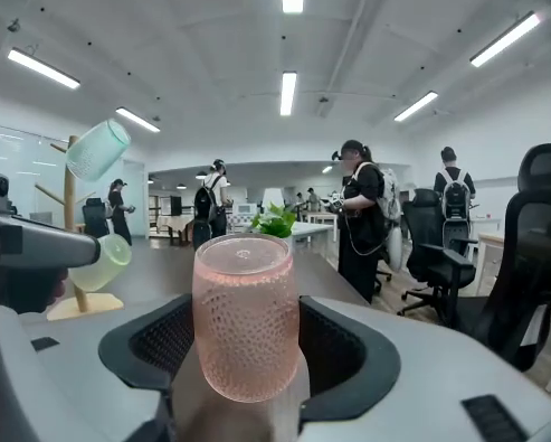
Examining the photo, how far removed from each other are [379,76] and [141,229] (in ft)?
22.918

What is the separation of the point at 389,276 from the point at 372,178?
1671 millimetres

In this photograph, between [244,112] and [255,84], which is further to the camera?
[244,112]

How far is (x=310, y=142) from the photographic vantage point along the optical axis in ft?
14.139

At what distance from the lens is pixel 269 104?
3707 mm

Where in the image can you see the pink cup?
(244, 317)

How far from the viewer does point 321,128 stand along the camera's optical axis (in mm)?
4230

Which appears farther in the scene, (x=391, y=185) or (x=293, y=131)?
(x=293, y=131)

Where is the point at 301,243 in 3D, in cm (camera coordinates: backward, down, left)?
(-430.9, 56.9, -65.6)

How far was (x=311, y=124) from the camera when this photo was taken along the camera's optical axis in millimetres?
4199

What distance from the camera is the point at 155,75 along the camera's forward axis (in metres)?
2.179

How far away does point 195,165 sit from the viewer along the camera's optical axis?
429.4cm

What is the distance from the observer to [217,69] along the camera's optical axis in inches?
96.80

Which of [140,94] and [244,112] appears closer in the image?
[140,94]

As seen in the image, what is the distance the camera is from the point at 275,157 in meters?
4.364

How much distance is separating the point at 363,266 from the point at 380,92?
391.4 centimetres

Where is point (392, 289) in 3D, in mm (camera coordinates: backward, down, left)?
(-1875, 844, -1476)

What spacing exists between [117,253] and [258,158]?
14.783ft
